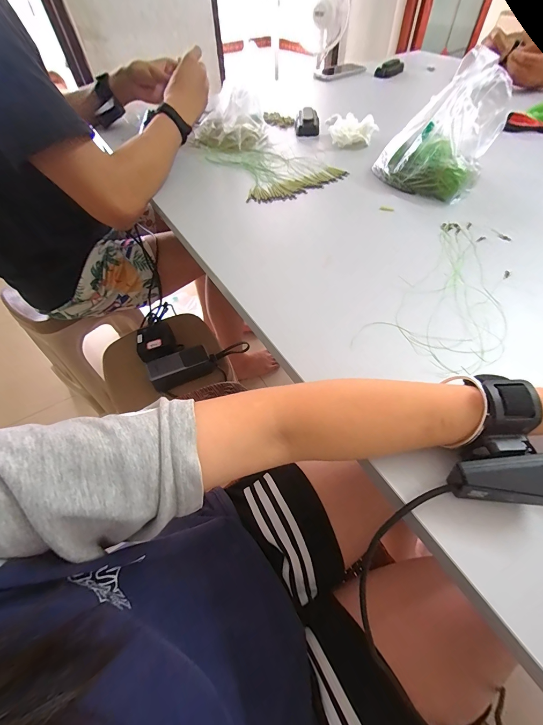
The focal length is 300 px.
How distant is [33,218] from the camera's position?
0.614m

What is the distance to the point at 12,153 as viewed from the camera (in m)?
0.438

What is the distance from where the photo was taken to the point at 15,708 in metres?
0.125

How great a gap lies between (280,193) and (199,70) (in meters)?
0.334

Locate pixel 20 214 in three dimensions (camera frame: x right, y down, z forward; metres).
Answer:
(-0.501, -0.296, 0.598)

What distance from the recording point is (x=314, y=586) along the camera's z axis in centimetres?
41.4

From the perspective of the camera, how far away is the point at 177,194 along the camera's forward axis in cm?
64.3

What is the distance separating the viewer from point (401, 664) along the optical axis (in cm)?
33.9

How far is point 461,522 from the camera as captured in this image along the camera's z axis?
0.747 ft

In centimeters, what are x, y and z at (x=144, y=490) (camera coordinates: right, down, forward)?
(-7.7, 7.7, 18.1)

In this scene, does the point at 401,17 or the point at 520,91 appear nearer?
the point at 520,91

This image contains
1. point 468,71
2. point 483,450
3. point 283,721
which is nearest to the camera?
point 483,450

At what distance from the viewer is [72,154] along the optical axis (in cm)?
45.2

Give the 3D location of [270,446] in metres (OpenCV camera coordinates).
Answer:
(-0.001, 0.064, 0.227)

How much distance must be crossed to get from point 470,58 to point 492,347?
0.451 m

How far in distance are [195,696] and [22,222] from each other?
0.805 meters

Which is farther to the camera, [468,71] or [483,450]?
[468,71]

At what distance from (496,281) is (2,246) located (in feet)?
3.084

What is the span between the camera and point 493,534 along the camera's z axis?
0.224 meters

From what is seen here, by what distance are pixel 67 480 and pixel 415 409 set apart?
0.226m

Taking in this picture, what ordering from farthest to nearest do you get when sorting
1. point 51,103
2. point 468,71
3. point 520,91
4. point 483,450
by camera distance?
point 520,91, point 468,71, point 51,103, point 483,450

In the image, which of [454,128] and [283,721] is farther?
[454,128]

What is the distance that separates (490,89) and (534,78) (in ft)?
1.649
